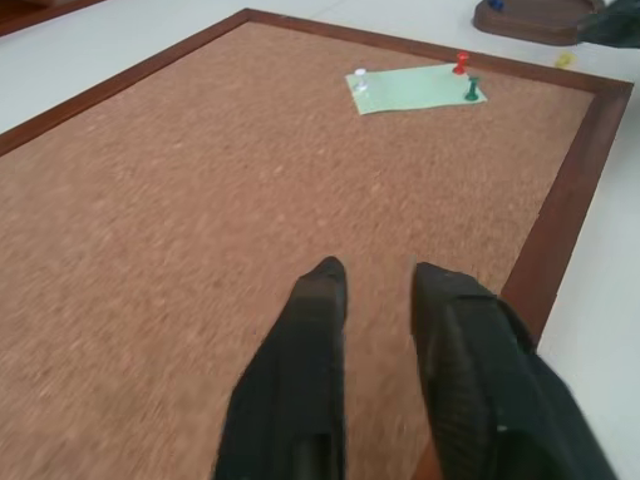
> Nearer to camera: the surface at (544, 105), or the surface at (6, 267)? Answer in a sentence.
The surface at (6, 267) is closest.
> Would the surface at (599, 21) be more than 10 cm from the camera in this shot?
Yes
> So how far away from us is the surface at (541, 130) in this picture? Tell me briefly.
25.5 cm, roughly.
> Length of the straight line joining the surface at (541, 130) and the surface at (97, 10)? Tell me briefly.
Straight line: 38.9 cm.
